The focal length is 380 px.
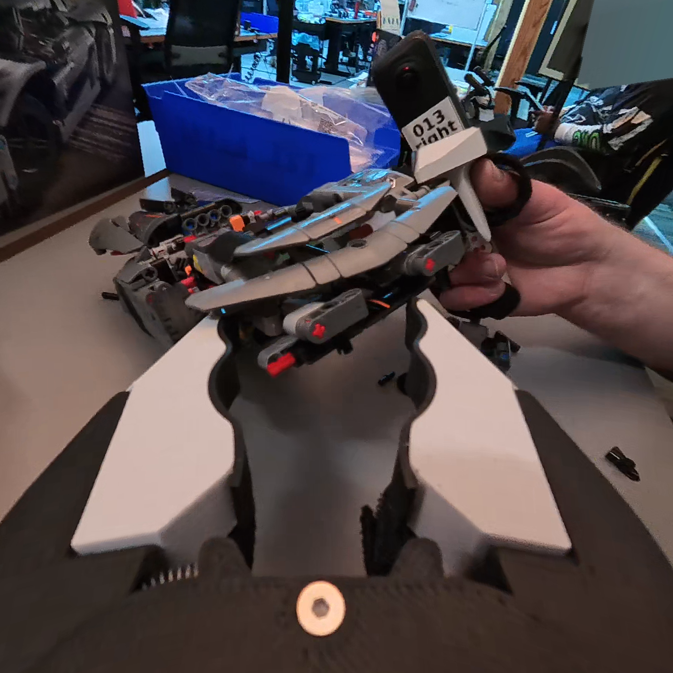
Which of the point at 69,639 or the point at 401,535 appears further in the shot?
the point at 401,535

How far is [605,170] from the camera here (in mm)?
1750

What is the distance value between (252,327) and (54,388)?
199 mm

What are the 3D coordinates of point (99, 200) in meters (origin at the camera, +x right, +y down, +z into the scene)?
(-0.283, -0.160, 0.447)

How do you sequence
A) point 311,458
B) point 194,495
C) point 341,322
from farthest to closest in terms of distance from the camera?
point 311,458 → point 341,322 → point 194,495

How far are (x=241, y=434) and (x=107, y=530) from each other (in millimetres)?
27

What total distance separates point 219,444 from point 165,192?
0.506 m

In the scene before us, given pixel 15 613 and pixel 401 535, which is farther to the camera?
pixel 401 535

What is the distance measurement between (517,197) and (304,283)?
17.7 centimetres

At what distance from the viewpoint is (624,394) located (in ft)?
1.079

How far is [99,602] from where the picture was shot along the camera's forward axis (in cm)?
5.1

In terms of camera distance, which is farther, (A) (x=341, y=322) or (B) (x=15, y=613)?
(A) (x=341, y=322)

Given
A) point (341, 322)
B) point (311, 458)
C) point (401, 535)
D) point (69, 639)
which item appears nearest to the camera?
point (69, 639)

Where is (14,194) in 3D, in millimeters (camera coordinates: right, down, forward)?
(-313, -137, 361)

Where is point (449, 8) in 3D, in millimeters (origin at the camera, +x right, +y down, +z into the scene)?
(1312, -3863, 4643)

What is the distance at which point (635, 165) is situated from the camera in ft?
5.753

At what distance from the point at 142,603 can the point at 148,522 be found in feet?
0.049

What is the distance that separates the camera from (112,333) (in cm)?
29.1

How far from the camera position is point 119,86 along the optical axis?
0.437 metres

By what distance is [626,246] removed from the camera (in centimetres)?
28.2

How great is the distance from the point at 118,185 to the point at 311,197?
0.441 metres

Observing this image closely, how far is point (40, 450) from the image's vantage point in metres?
0.213

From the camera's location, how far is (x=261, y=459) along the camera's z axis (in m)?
0.232
